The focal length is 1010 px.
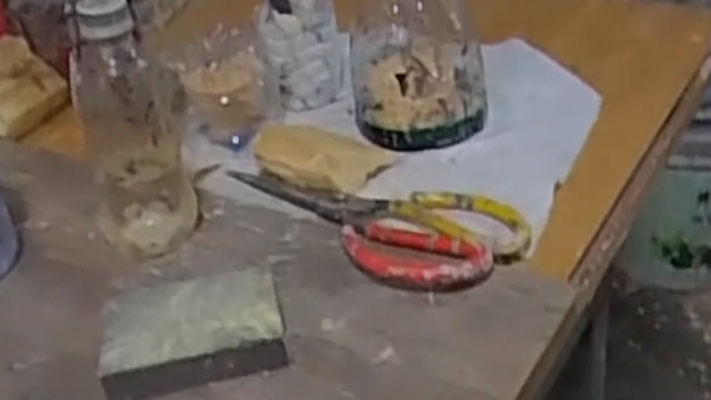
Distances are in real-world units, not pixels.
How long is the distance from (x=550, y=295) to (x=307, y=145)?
20.1cm

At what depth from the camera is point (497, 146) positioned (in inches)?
29.39

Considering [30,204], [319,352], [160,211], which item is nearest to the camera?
[319,352]

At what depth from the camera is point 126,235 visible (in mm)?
643

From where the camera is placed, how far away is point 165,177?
0.63 meters

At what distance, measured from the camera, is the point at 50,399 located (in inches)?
21.89

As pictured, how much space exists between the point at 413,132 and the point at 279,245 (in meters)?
0.15

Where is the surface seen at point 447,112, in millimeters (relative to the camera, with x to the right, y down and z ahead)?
(68, -64, 741)

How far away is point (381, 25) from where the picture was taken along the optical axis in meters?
0.74

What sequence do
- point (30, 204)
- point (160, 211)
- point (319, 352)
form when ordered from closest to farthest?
point (319, 352) → point (160, 211) → point (30, 204)

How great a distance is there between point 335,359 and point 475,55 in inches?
11.59

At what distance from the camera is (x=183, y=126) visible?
77.5 centimetres

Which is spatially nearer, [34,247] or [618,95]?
[34,247]

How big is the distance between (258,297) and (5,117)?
1.101ft

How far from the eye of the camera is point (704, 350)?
5.591 ft

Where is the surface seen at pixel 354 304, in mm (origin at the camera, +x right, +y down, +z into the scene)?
(0, 62, 602)

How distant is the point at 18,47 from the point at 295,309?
0.38 m

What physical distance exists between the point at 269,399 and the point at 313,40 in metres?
0.33

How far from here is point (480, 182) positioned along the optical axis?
71.5 cm

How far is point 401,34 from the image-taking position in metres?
0.76

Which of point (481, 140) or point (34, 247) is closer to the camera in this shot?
point (34, 247)

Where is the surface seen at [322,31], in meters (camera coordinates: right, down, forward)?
(-0.026, -0.134, 0.804)
